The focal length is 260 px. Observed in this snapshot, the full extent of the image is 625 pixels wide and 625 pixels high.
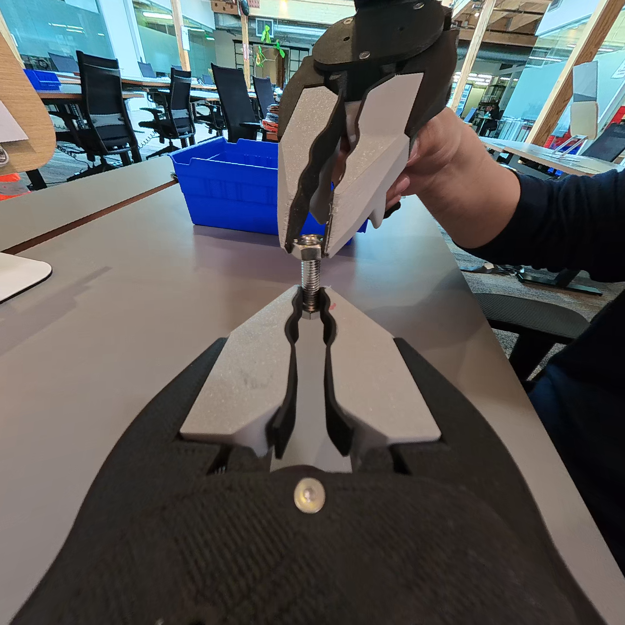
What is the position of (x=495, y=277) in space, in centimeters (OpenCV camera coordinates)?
(140.9, -26.9, 201.5)

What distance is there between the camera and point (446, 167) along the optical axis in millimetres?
232

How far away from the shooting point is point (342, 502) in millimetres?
49

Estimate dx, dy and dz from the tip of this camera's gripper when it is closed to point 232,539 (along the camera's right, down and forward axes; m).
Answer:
(-0.013, 0.053, -0.108)

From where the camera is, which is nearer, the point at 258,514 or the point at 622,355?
the point at 258,514

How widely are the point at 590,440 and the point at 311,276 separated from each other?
1.050ft

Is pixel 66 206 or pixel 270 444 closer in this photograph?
pixel 270 444

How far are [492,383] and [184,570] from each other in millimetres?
274

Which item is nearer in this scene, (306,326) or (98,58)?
(306,326)

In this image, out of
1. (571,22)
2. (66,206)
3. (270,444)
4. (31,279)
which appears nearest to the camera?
(270,444)

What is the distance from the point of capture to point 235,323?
0.268 meters

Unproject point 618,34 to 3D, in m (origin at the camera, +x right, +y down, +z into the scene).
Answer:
(4.172, -3.786, 3.569)

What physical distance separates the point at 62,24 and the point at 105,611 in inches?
293.12

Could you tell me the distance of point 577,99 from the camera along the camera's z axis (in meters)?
1.889

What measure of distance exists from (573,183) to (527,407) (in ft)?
0.798

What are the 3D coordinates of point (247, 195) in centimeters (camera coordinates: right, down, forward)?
(-9.6, -17.4, 38.9)

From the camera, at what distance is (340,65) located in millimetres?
146

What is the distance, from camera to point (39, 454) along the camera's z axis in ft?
0.534

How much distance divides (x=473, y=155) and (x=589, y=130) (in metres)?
2.645

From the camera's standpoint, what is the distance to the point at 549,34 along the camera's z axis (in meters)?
4.708

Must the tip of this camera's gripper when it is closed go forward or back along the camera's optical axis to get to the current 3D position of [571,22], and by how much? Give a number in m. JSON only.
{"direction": "forward", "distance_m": 4.000}

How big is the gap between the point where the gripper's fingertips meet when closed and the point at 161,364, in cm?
15.7

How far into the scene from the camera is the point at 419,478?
56mm

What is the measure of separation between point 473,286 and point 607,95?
4.506 m

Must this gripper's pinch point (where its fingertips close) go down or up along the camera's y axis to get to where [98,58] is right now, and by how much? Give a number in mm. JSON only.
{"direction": "up", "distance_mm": 1968}

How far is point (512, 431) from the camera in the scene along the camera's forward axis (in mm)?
206

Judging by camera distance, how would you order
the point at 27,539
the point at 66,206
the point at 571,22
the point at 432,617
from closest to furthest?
the point at 432,617 → the point at 27,539 → the point at 66,206 → the point at 571,22
